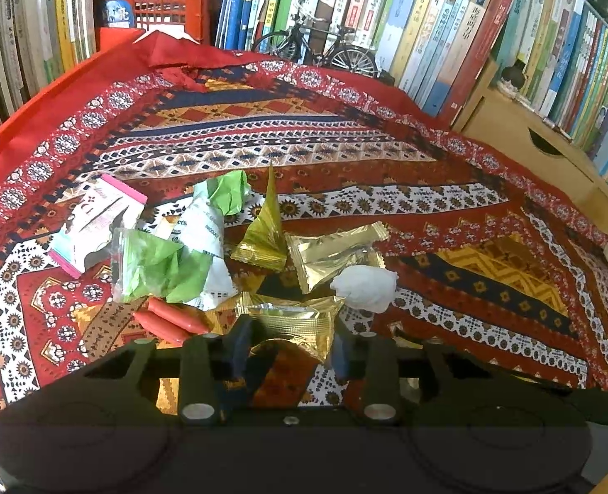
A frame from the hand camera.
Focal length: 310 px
Okay, how far behind the gold foil wrapper near (x=293, y=321) does the patterned cloth near (x=438, y=200) sit? No need to be exact. Answer in a sentence. -> Measured from the camera, the patterned cloth near (x=438, y=200) sits behind the gold foil wrapper near (x=293, y=321) by 155 mm.
Figure out whether the point at (x=220, y=110) or the pink-edged packet near (x=94, y=222) is nearer the camera. Answer in a sentence. -> Measured from the camera, the closer of the pink-edged packet near (x=94, y=222) and the point at (x=220, y=110) is the pink-edged packet near (x=94, y=222).
depth from camera for the point at (x=76, y=247)
No need to be exact. Answer in a sentence. -> The range from the camera to the point at (x=76, y=247) is 175 mm.
How far into the scene is the point at (x=304, y=361), counting from the camera? No need to be exact. Answer in a sentence. -> The point at (x=304, y=361) is at a depth of 190 mm.
Distance between the gold foil wrapper near (x=293, y=321) and the patterned cloth near (x=438, y=200) please
No need to be exact. Answer in a sentence. -> In the real scene, the gold foil wrapper near (x=293, y=321) and the patterned cloth near (x=438, y=200) are separated by 228 mm, point to point.
Depth estimate for the point at (x=372, y=130), please. No need to be exact. Answer in a sentence. -> Seen from the camera, the point at (x=372, y=130) lies at a depth of 339 mm.
whether the point at (x=196, y=241) is farther from the viewer than the point at (x=183, y=188)
Write 1 for yes and 0 for no. -> 0
